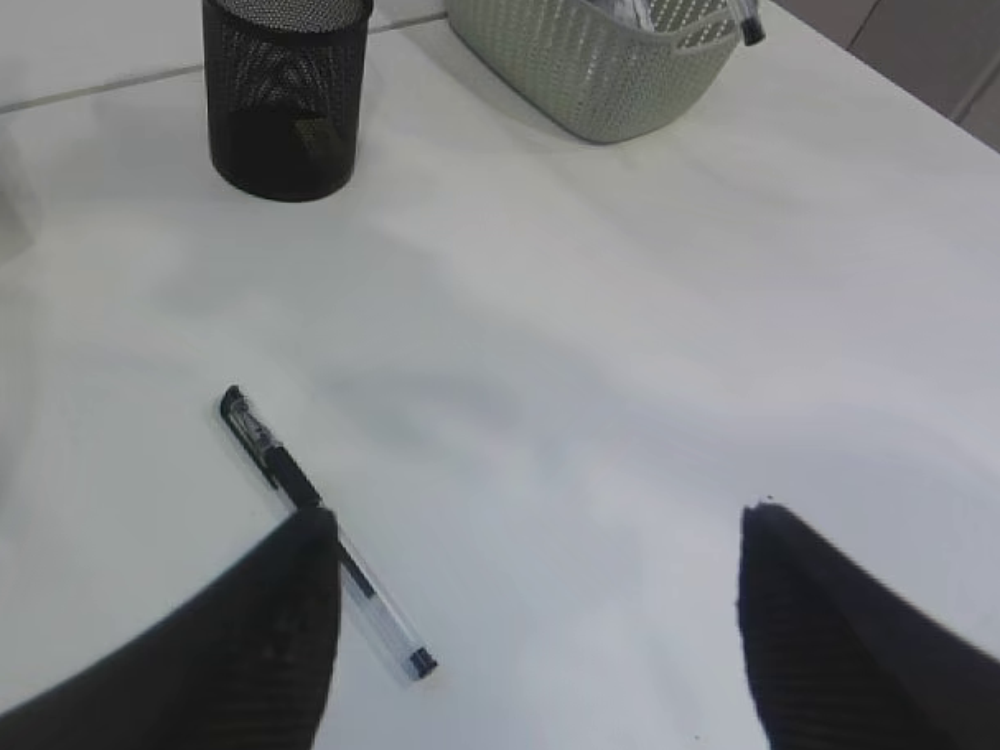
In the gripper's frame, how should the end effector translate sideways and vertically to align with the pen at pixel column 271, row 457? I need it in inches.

4.4 inches left and 3.7 inches down.

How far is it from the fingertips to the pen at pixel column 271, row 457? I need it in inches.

9.8 inches.

